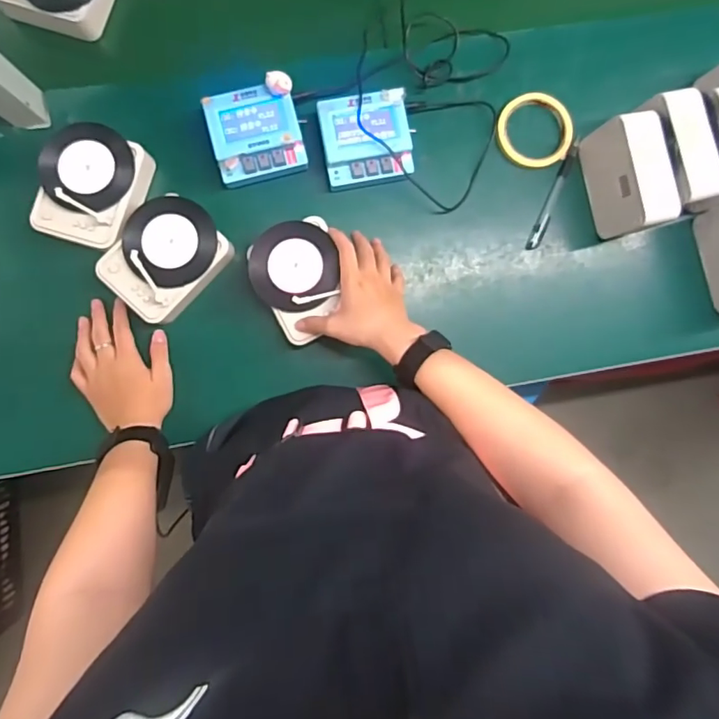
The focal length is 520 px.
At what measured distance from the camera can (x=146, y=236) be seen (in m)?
0.553

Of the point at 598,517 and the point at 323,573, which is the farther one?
the point at 598,517

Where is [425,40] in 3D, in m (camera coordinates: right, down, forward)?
(0.084, -0.410, 0.600)

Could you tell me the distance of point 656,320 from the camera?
659 millimetres

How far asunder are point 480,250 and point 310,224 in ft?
0.699

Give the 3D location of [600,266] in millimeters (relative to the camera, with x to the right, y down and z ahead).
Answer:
(302, -124, 636)

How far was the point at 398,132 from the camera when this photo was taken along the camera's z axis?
0.563 metres

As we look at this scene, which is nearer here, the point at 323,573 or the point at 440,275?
the point at 323,573

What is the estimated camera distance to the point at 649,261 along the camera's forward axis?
2.099 feet

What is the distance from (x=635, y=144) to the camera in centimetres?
52.8

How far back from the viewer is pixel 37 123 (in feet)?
1.881

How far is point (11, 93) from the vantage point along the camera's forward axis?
510 mm

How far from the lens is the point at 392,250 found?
618 millimetres

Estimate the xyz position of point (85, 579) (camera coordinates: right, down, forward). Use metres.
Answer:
(-0.196, 0.151, 0.394)

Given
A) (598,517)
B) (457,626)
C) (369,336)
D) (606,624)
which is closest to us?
(457,626)

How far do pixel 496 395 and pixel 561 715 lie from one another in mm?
276

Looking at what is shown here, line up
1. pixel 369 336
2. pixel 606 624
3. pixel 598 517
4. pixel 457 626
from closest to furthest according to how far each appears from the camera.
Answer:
1. pixel 457 626
2. pixel 606 624
3. pixel 598 517
4. pixel 369 336

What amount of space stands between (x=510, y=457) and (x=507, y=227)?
31.8 centimetres

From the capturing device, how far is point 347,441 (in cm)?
41.3

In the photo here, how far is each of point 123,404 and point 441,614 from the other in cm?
44.7

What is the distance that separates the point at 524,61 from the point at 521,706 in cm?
67.1

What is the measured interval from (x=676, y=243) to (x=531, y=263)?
7.63 inches
